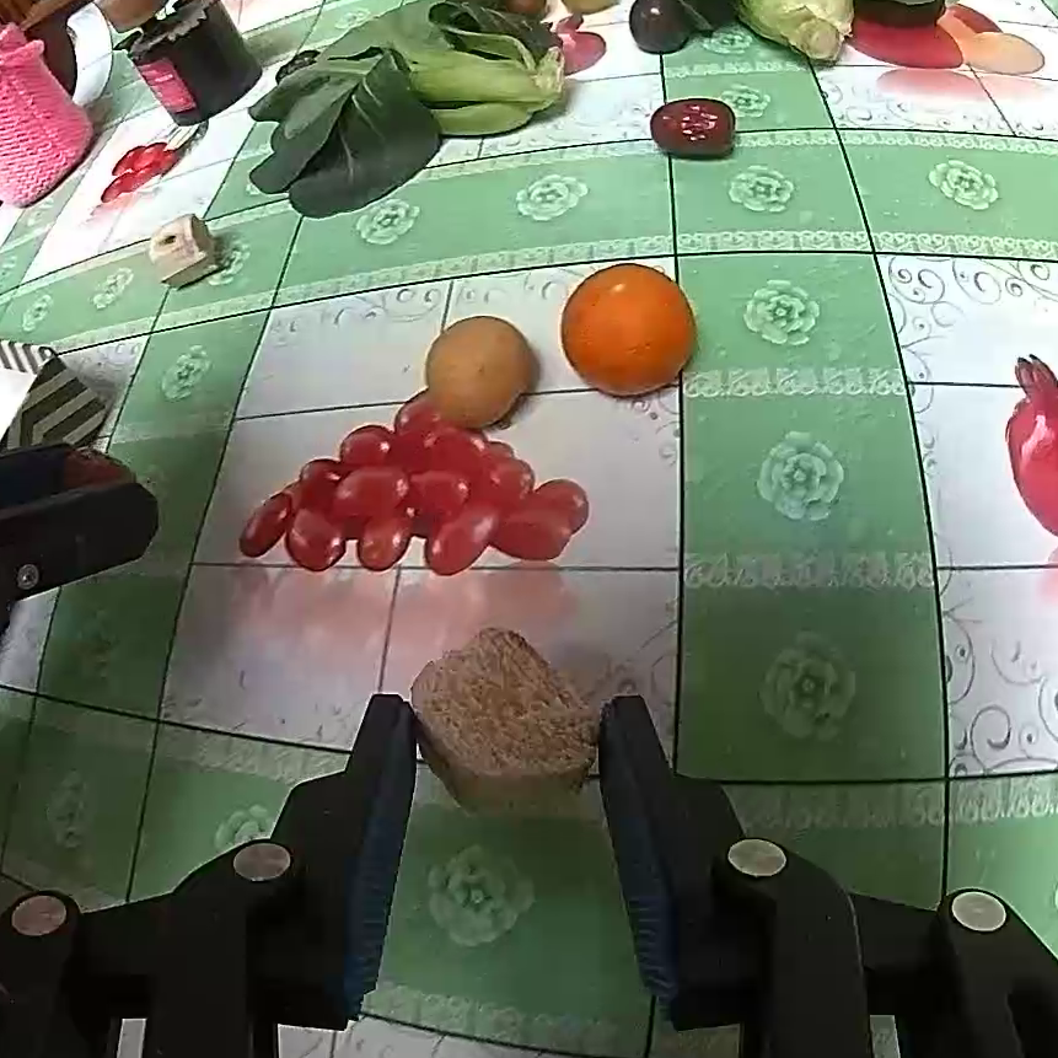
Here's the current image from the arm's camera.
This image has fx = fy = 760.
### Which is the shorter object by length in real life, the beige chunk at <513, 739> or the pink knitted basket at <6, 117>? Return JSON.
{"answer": "beige chunk"}

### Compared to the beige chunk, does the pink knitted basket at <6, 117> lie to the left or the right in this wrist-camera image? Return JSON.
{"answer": "left"}

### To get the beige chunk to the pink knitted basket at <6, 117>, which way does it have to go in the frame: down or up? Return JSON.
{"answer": "up"}

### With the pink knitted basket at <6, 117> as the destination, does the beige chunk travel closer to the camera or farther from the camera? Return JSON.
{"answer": "farther"}

